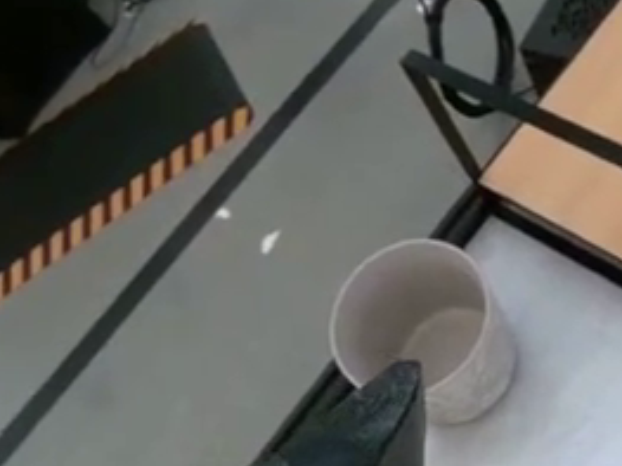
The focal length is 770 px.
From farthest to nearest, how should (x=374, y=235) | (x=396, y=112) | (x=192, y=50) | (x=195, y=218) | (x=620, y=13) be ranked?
(x=192, y=50) > (x=195, y=218) > (x=396, y=112) > (x=374, y=235) > (x=620, y=13)

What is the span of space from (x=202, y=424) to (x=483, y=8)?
1117mm

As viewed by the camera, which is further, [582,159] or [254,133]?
[254,133]

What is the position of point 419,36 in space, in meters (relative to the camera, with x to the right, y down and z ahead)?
(0.271, -0.486, 1.900)

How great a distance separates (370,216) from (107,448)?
0.75 meters

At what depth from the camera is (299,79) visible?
2.03 meters

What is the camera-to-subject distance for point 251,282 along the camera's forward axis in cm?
177.8

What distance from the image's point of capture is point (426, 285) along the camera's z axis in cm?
50.4

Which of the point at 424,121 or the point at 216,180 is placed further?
the point at 216,180

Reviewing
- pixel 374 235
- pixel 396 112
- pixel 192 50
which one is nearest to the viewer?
pixel 374 235

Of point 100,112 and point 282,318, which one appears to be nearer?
point 282,318

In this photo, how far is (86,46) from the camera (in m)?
2.51

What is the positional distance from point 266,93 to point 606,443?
1.71 m

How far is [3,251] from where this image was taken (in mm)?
2245

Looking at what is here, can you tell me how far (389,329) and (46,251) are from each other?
70.71 inches

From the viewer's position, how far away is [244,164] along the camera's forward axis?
1.97 m

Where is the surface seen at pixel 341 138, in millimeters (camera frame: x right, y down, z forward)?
(79, -225, 1863)

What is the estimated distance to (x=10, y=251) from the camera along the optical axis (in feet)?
7.32

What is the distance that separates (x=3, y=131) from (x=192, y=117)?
640 millimetres

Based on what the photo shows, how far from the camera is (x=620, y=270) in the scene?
500mm

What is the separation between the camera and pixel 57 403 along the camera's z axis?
1884 mm

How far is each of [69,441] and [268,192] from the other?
70.4 cm

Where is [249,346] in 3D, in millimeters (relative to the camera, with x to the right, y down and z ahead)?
(-125, 244, 1698)
